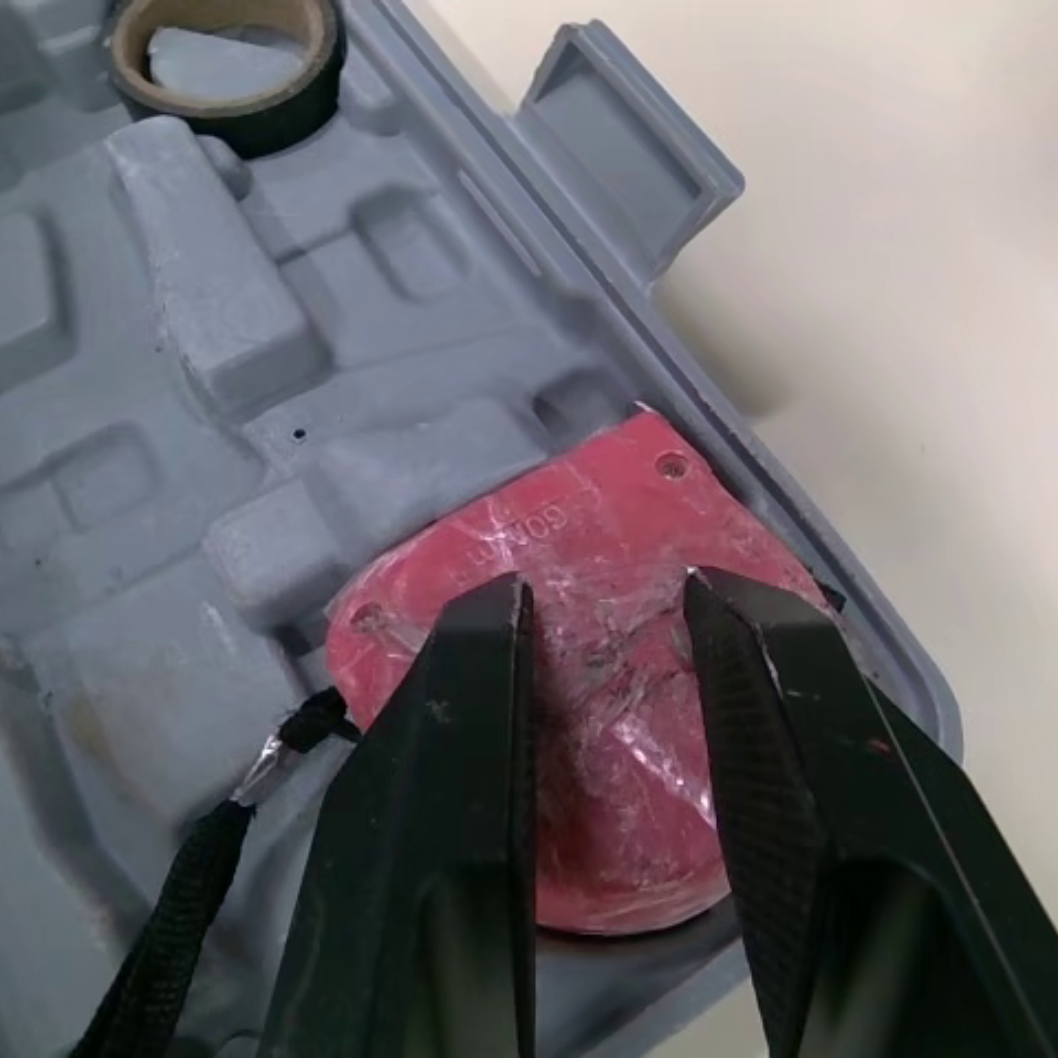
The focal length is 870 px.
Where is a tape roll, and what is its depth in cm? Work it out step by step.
Location: (263, 122)
Edges: (113, 79), (338, 79)
Apparent size = 338 - 113 = 225 px
True size ≈ 4.0 cm
Distance = focal length · true size / apparent size = 870 · 4.0 / 225 = 15.5 cm
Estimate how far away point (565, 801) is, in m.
0.092
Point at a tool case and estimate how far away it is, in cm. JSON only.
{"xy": [150, 380], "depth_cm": 13.1}
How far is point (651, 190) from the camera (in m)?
0.123
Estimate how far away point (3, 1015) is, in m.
0.094
